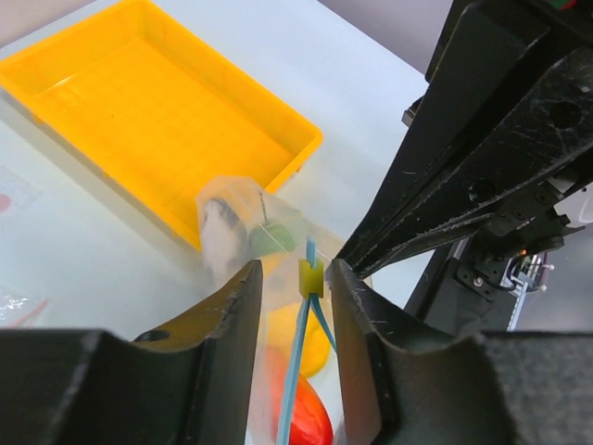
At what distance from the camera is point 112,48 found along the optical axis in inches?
22.54

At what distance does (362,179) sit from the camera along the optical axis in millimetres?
590

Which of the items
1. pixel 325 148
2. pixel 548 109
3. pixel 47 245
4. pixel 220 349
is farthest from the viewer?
pixel 325 148

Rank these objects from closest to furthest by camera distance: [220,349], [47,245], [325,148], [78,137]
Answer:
[220,349], [47,245], [78,137], [325,148]

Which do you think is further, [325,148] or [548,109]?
[325,148]

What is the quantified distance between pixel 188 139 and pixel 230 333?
20.21 inches

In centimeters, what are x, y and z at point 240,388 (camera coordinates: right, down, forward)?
(-1.5, 4.3, 9.4)

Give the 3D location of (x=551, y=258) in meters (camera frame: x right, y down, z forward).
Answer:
(0.430, 0.056, 0.612)

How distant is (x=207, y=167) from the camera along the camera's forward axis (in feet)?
1.751

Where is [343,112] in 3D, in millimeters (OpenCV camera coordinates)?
(77, -200, 641)

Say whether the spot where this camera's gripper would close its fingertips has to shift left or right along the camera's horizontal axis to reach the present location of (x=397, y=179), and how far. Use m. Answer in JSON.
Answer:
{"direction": "right", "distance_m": 0.040}

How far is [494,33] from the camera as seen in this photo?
99mm

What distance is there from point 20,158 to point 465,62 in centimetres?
55.7

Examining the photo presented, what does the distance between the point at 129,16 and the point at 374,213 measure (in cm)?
60.9

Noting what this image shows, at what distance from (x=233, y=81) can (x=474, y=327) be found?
518 mm

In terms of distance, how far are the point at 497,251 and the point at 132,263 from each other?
1.723 ft

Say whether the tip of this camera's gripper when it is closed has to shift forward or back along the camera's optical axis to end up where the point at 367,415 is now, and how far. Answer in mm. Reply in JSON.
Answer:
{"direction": "back", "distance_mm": 77}

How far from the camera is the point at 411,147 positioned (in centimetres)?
13.1

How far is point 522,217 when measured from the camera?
0.155 m

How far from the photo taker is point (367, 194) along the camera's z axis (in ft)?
1.905

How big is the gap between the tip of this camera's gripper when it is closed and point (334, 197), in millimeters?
422

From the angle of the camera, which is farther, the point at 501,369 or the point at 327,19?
the point at 327,19

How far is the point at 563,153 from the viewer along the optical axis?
0.103 meters

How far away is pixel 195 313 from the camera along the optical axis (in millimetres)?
91

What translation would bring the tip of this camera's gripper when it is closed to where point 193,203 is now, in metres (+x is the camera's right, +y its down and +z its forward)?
(-0.147, -0.048, 0.355)

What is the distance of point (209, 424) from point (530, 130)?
114mm

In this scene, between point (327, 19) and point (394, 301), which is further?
point (327, 19)
